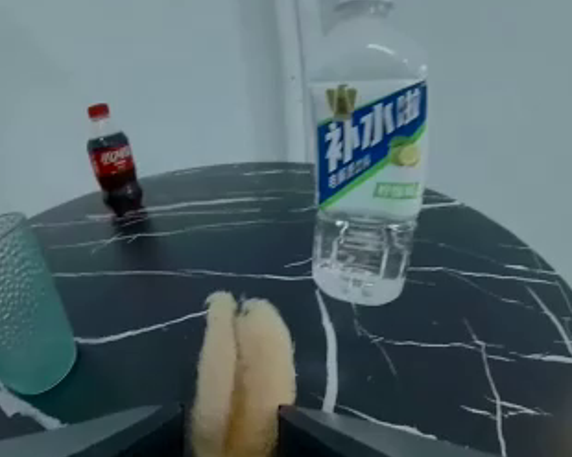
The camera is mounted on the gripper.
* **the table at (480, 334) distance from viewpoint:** 6.4 inches
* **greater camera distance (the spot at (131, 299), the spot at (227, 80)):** the spot at (227, 80)
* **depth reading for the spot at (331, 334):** 6.6 inches
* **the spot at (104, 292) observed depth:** 8.0 inches
